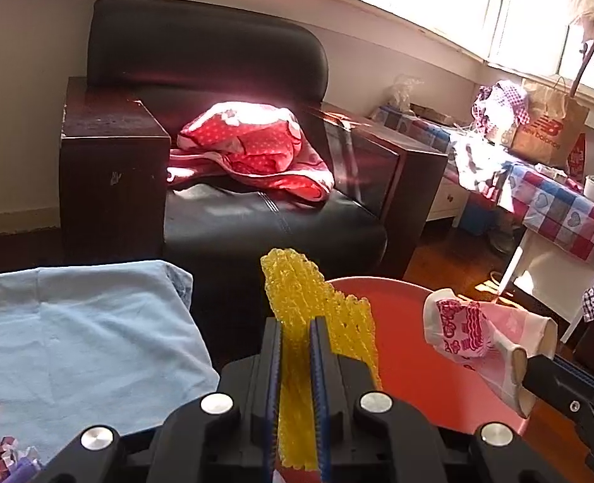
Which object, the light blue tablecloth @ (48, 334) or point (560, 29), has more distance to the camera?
point (560, 29)
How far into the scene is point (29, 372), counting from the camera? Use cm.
23.6
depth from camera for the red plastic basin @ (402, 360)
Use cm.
40.8
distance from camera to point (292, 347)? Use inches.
4.7
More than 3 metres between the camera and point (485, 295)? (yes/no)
No.
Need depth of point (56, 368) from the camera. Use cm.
25.0
